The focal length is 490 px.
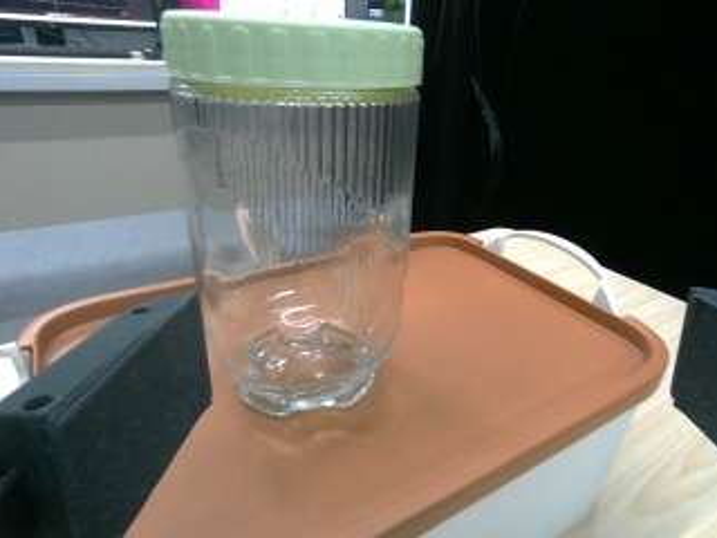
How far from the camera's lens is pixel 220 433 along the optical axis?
179mm

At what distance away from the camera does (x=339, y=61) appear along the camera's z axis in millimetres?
125

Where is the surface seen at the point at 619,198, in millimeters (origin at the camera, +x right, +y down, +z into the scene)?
(613, -166, 1090)

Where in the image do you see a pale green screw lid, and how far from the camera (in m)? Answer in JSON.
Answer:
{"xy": [292, 45], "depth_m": 0.122}

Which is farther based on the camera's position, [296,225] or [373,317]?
[373,317]

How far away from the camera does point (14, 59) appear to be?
1309mm

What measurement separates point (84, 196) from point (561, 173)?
1289 mm

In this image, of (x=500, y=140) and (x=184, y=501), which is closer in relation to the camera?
(x=184, y=501)

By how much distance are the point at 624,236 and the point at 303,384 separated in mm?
1133

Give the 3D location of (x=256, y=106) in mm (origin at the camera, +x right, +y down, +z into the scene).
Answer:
(-27, -43, 131)

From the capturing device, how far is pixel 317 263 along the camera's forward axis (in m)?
0.153

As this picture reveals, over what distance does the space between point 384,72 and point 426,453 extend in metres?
0.126

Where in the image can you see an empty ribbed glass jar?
(296, 258)

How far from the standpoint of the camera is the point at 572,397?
19.4cm

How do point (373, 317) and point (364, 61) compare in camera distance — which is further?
point (373, 317)

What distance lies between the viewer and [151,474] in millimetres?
78

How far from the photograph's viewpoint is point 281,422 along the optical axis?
184 millimetres

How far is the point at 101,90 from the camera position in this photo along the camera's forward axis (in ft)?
4.267

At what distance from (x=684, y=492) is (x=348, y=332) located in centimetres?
23.3
